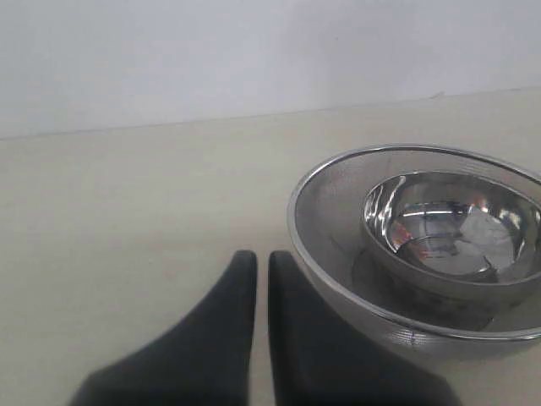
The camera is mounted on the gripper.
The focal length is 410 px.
depth to pixel (x=166, y=148): 58 centimetres
farther from lens, pixel (x=427, y=69) or pixel (x=158, y=348): pixel (x=427, y=69)
point-to-point distance pixel (x=499, y=114)–pixel (x=166, y=148): 48 centimetres
camera range gap pixel (x=256, y=104) over pixel (x=230, y=287): 57 centimetres
pixel (x=427, y=69) / pixel (x=259, y=158) distance: 32 centimetres
range to pixel (x=499, y=114): 61 centimetres
